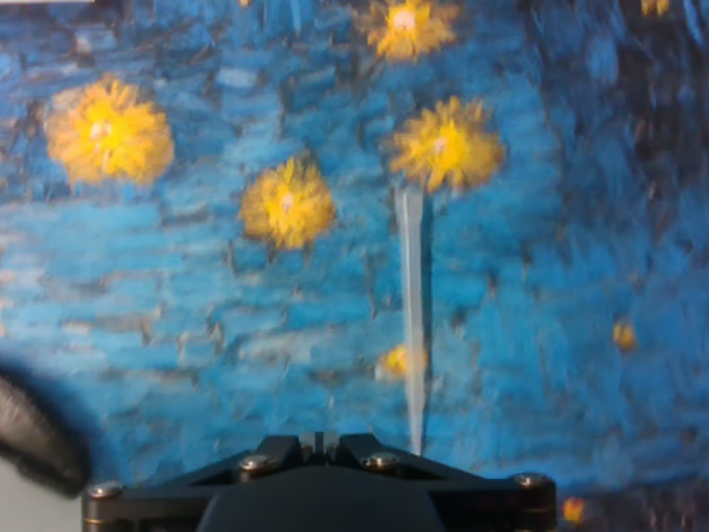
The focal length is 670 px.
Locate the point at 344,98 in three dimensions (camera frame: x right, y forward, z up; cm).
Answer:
(-0.5, 37.0, 9.3)

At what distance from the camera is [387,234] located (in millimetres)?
374

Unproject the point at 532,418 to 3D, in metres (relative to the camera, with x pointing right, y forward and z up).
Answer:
(0.100, 0.381, -0.086)

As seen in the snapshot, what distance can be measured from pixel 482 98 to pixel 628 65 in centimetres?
8.3

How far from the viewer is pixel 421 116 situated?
0.373m

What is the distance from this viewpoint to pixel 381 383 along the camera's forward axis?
0.376 metres

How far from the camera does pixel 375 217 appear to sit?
0.373m

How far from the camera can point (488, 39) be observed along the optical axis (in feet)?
1.224

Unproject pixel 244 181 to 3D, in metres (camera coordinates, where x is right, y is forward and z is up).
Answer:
(-0.061, 0.369, 0.047)

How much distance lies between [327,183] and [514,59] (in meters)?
0.125

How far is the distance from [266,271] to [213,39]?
131 mm

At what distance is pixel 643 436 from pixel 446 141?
7.86 inches

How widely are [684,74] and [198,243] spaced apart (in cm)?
28.7

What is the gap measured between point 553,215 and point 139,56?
0.805 feet

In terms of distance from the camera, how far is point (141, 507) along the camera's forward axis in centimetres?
11.2

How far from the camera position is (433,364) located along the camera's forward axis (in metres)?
0.377

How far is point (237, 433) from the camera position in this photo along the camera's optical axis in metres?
0.373

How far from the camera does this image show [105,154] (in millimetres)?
364
